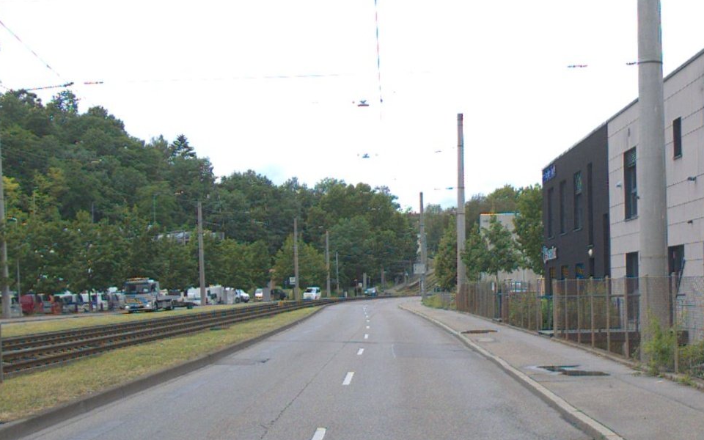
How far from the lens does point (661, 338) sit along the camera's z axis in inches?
781

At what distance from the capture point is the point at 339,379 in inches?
802

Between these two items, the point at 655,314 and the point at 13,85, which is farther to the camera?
the point at 13,85

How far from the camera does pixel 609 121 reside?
4434 cm

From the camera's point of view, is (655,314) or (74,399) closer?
(74,399)

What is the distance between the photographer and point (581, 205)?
52.6m

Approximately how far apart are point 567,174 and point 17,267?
1670 inches

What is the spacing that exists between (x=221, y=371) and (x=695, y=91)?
656 inches

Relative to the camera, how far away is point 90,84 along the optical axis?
25485 mm

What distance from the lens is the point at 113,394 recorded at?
52.7 ft

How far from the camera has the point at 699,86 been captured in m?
31.9

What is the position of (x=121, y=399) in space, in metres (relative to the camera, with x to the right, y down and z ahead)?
(-3.19, 2.37, 16.53)

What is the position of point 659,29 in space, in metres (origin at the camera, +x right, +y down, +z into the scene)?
(6.48, -3.83, 24.88)

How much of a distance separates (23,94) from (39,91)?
0.35 metres

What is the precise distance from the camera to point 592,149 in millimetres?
47978

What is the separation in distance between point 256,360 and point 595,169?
2483 cm

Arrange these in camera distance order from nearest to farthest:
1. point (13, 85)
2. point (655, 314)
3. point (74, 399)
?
1. point (74, 399)
2. point (655, 314)
3. point (13, 85)

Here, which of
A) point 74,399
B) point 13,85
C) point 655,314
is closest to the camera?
point 74,399

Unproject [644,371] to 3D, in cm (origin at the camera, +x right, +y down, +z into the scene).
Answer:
(502, 246, 1992)

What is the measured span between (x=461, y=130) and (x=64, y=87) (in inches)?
2156

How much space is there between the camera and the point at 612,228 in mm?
44039

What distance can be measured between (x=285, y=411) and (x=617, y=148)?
30.2 meters
